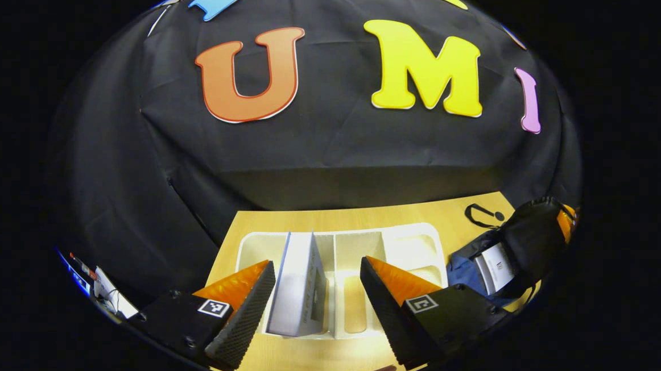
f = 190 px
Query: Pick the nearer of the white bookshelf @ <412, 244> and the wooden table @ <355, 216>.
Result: the white bookshelf
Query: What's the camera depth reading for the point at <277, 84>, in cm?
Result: about 34.9 cm
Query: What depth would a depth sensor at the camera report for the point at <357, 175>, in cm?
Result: about 49.0 cm
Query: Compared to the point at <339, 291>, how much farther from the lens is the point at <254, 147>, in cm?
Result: about 10.9 cm
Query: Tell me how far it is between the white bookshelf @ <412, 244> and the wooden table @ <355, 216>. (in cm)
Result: about 27.4 cm
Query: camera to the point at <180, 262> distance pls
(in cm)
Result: about 47.8 cm
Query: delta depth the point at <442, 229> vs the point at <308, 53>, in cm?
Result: about 14.9 cm
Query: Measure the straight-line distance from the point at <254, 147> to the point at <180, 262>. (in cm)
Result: about 63.3 cm
